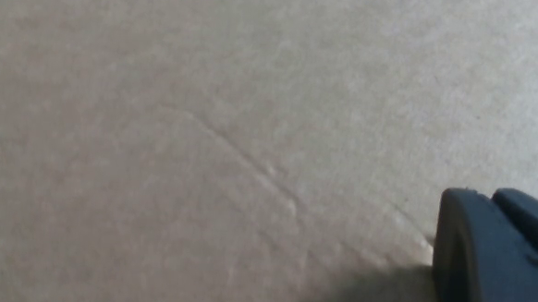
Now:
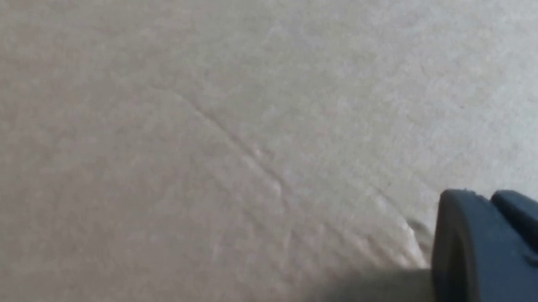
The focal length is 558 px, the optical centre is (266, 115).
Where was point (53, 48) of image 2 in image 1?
[63, 69]
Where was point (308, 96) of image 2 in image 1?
[320, 111]
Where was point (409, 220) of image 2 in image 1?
[428, 237]
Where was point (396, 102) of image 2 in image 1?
[410, 115]
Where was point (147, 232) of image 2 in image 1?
[161, 255]
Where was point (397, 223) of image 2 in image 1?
[416, 240]
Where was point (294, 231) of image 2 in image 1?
[310, 251]
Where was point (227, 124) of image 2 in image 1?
[240, 142]
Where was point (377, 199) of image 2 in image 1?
[394, 215]
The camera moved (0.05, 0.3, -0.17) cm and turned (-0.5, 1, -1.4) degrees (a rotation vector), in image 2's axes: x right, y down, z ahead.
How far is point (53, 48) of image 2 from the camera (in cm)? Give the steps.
In image 1: (63, 69)
Lens distortion: small
Corrected for the turn = (63, 69) rotated by (0.5, -1, 1.4) degrees = (53, 59)
Parallax in y = 59 - 48 = 11 px
Pixels from centre = 59 - 115 = -56 px
Depth = (focal length × move down - pixels from centre × move ahead) / parallax = (558 × 0.3 - (-56) × (-0.17)) / 11 = (167.4 - 9.52) / 11 = 157.88 / 11 = 14.4 cm
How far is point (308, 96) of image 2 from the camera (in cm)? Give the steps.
In image 1: (320, 111)
Lens distortion: small
Corrected for the turn = (320, 111) rotated by (0.5, -1, 1.4) degrees = (310, 107)
Parallax in y = 107 - 96 = 11 px
Pixels from centre = 107 - 115 = -8 px
Depth = (focal length × move down - pixels from centre × move ahead) / parallax = (558 × 0.3 - (-8) × (-0.17)) / 11 = (167.4 - 1.36) / 11 = 166.04 / 11 = 15.1 cm
